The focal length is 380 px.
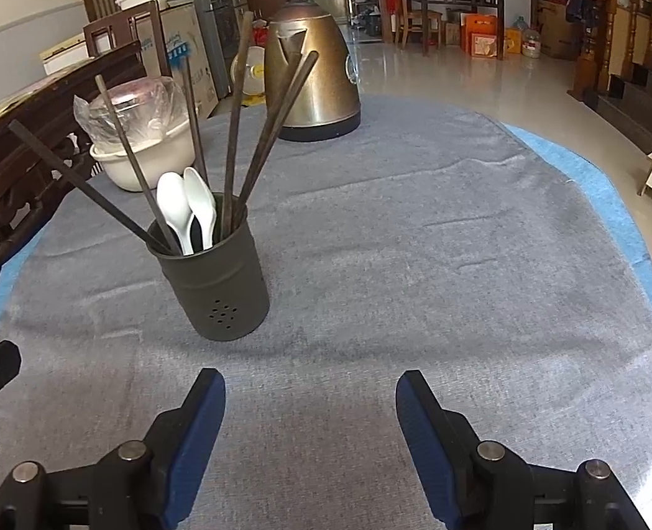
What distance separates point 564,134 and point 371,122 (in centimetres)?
199.9

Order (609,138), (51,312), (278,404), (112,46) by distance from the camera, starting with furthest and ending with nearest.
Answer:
(609,138) → (112,46) → (51,312) → (278,404)

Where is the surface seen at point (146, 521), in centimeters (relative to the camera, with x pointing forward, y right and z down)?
(5.9, -3.6, 5.3)

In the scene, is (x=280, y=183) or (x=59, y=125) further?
(x=59, y=125)

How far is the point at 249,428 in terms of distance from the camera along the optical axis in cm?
25.4

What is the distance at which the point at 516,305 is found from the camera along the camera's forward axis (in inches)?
12.23

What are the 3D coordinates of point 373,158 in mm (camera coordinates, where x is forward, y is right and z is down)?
(524, 68, -150)

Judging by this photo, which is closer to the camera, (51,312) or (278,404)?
(278,404)

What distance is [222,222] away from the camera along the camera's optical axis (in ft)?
0.89

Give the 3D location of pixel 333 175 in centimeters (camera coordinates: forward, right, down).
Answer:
(49.8, 1.0, -11.9)

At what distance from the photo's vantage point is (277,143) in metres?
0.59

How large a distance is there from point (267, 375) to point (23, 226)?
52.5cm

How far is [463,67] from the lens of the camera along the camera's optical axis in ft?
9.95

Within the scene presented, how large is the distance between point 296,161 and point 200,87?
2.10m

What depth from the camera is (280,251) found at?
393 mm

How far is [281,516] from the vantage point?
20.5cm

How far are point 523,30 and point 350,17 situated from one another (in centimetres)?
216.1

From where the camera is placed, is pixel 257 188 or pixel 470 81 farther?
pixel 470 81

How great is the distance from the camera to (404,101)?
2.273ft

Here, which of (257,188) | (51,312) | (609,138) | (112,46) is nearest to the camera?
(51,312)

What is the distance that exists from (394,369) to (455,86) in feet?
9.56

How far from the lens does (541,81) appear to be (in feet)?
9.08

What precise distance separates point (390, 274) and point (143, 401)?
0.809 feet
